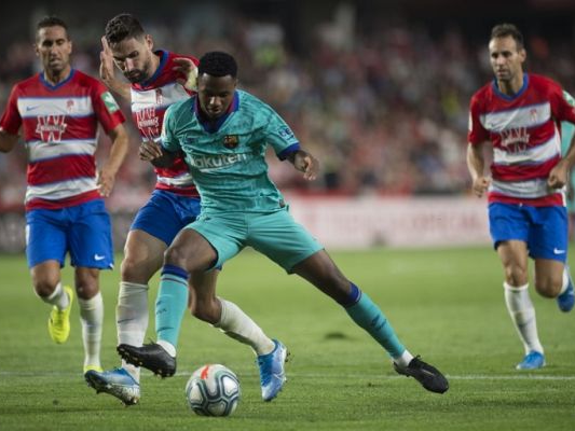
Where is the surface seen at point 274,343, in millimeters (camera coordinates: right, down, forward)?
(-89, 875, 16062)

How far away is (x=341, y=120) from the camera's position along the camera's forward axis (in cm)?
6038

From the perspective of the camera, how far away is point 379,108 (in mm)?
62110

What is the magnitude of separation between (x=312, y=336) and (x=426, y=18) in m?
50.0

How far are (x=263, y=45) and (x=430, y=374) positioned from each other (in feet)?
161

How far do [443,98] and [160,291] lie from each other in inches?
1961

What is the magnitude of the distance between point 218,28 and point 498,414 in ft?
176

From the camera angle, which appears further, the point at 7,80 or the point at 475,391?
the point at 7,80

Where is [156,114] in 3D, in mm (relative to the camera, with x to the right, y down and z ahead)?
(-897, -693, 16120)

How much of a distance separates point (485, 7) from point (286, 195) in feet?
66.5

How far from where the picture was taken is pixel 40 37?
55.9 feet

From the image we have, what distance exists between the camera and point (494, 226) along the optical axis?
18854 mm

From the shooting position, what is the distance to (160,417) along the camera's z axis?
13.9 m

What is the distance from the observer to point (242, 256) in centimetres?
5271

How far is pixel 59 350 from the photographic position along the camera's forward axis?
21550 mm

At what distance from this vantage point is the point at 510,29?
18605 millimetres

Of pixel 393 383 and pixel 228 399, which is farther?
pixel 393 383

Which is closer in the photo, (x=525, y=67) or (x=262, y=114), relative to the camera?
(x=262, y=114)

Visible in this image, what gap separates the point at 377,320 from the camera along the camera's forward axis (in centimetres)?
1513

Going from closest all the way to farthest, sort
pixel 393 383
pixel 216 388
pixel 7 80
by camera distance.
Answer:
pixel 216 388 < pixel 393 383 < pixel 7 80

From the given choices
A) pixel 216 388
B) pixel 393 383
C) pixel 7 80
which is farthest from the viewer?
pixel 7 80

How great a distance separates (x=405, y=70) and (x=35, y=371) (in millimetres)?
46392

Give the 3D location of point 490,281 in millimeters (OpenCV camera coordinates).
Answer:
(3107, 1017, 35989)
